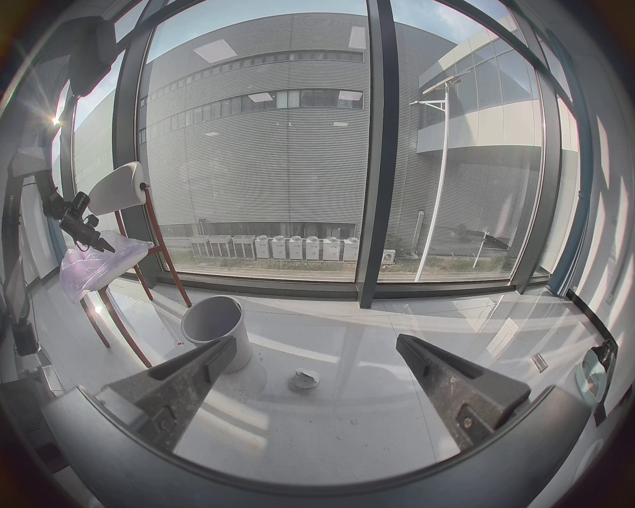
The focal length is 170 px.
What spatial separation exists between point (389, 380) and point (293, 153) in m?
1.040

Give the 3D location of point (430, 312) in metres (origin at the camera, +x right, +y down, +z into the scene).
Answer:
(0.651, 0.328, 0.842)

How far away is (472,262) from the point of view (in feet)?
3.013

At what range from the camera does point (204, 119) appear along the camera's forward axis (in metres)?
0.640

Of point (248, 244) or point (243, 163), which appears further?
point (248, 244)

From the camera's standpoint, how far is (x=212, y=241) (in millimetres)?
933

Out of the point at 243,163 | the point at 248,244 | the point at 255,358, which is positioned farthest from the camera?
the point at 248,244

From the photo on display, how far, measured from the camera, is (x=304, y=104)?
2.064 ft

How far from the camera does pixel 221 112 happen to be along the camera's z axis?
0.633 meters

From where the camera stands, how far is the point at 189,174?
2.508 ft

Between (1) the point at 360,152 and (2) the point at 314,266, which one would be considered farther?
(2) the point at 314,266

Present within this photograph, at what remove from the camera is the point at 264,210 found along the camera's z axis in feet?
2.789

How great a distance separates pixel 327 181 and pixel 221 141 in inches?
22.80

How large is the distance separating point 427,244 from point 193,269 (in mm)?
1495

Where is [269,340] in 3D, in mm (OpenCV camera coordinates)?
(-210, 378, 699)

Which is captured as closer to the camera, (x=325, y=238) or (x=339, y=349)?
(x=339, y=349)

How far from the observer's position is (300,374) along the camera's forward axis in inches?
21.93

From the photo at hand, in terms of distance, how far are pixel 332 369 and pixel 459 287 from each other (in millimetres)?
995

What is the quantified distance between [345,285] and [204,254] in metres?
0.896

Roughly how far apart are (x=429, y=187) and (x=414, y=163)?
14.8 cm

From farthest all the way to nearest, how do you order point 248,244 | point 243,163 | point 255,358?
1. point 248,244
2. point 243,163
3. point 255,358

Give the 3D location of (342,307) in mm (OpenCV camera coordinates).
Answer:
(140, 288, 904)

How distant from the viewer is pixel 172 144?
26.97 inches
